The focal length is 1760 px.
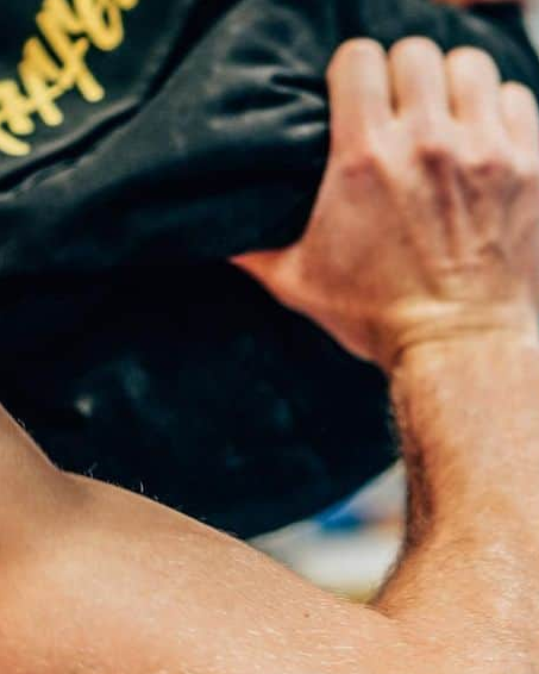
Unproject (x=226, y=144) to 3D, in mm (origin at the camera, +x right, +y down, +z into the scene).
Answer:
(-25, -113, 1040)

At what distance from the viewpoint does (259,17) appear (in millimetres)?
1097

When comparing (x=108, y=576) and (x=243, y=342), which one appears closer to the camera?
(x=108, y=576)

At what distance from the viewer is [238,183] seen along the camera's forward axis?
1.07 metres

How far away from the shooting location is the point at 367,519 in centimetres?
1158

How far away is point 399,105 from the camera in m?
1.12

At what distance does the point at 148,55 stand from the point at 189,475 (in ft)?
0.89

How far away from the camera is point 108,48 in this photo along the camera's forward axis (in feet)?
3.67

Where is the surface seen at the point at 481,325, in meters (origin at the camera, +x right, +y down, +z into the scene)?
(0.13, -0.01, 1.09)

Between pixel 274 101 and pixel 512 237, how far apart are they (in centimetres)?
18

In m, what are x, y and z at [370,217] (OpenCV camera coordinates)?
(0.06, -0.07, 1.09)

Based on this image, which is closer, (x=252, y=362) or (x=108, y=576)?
(x=108, y=576)

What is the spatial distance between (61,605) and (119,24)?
1.47 feet

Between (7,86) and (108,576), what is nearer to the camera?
(108,576)

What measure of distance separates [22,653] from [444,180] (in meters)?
0.44

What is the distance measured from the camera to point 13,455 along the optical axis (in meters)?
0.86

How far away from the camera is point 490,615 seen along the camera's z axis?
2.94 feet

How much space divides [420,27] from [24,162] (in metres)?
0.29

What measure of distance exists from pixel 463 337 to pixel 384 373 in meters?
0.09

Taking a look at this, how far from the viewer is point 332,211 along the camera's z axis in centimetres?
109

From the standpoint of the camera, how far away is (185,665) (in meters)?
0.81
